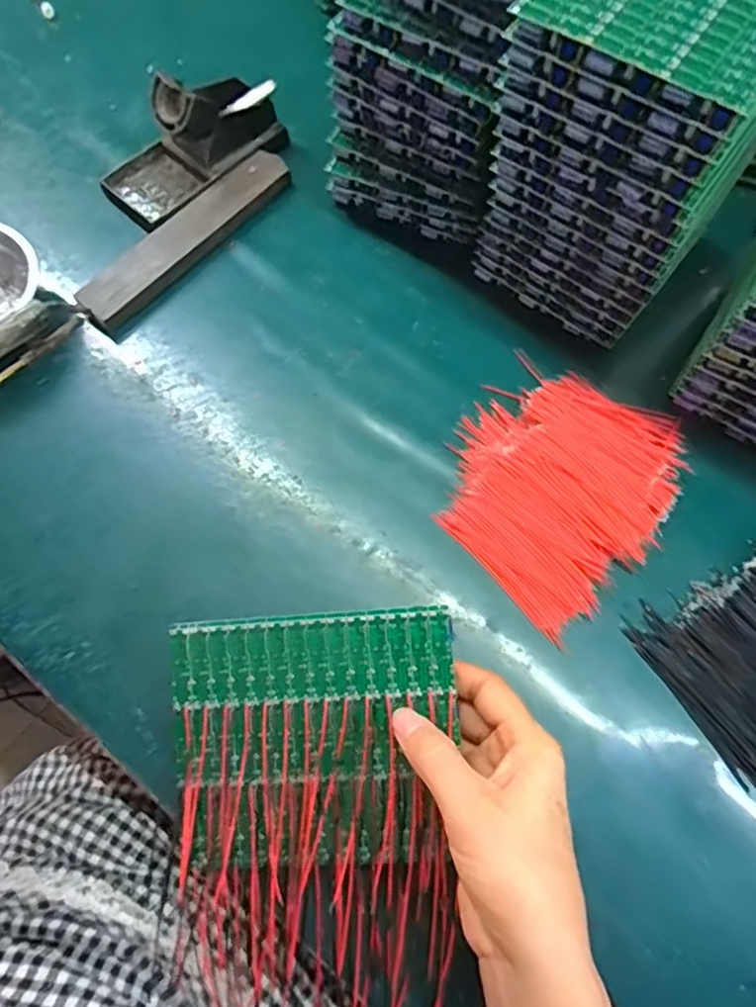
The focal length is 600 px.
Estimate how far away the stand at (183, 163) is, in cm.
48.1
